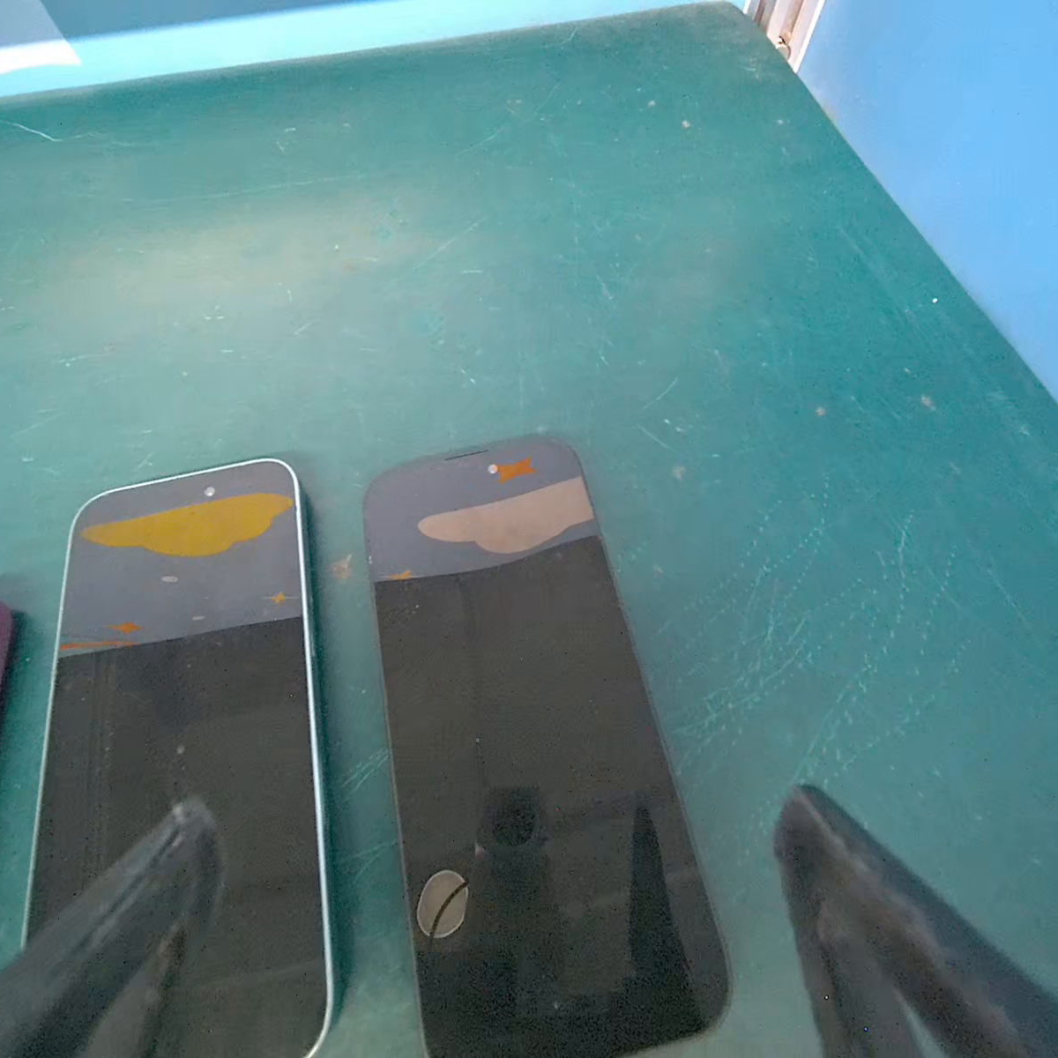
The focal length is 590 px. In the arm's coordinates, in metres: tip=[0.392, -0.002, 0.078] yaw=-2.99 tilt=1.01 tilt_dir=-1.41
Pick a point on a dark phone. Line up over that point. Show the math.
Dark phone: at (568, 953)
Where the gripper would land: (485, 840)
Gap right in the image ≈ 0.019 m
Gap up in the image ≈ -0.021 m
Image right, in the arm's axes = (cos(yaw), sin(yaw)) = (cos(-2.99), sin(-2.99)) = (-0.989, -0.151)
Image up, in the arm's axes = (-sin(yaw), cos(yaw)) = (0.151, -0.989)
Move = gap right · image right + gap up · image up = 0.019 · (-0.989, -0.151) + (-0.021) · (0.151, -0.989) = (-0.022, 0.018) m
Goal = tip + move = (0.392, -0.002) + (-0.022, 0.018) = (0.370, 0.016) m
Length of the move = √((-0.022)² + 0.018²) = 0.028 m
Lined up to begin with (within 0.02 m)? 0.028 ≥ 0.02, so no
